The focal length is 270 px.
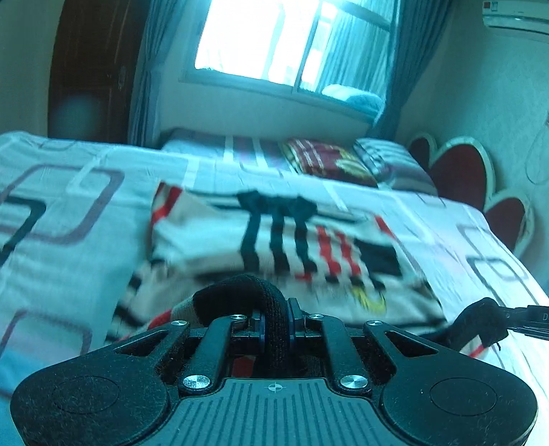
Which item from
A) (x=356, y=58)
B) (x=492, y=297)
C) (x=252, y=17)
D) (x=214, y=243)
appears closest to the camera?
(x=214, y=243)

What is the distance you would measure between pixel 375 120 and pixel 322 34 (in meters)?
1.692

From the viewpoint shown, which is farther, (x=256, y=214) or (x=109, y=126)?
(x=109, y=126)

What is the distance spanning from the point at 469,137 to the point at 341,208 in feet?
5.789

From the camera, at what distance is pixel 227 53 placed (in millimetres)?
1849

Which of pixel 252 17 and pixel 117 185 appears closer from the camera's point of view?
pixel 117 185

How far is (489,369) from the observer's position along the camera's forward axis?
0.050 metres

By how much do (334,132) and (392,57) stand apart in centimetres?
87.9

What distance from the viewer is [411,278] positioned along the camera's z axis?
15.04 inches

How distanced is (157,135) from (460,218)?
1.968 metres

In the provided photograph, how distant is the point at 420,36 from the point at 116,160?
2.484m

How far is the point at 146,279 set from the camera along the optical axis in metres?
0.257

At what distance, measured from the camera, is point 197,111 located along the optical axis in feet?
6.158

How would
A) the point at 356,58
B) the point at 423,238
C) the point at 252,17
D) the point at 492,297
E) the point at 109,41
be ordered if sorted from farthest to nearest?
1. the point at 356,58
2. the point at 252,17
3. the point at 109,41
4. the point at 423,238
5. the point at 492,297

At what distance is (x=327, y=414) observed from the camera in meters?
0.047

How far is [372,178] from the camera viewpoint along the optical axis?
5.227 feet

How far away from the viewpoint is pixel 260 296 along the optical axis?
12.8 cm

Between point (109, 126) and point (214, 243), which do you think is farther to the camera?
point (109, 126)

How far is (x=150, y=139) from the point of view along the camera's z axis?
177.8 cm

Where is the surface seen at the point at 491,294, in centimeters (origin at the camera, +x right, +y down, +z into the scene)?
(48.4, 15.0, 43.6)

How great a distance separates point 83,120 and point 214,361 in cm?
243.4

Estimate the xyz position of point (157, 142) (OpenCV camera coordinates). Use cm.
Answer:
(-87.5, -61.6, 182.3)

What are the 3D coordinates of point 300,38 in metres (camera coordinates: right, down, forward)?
(0.207, -1.553, 1.848)
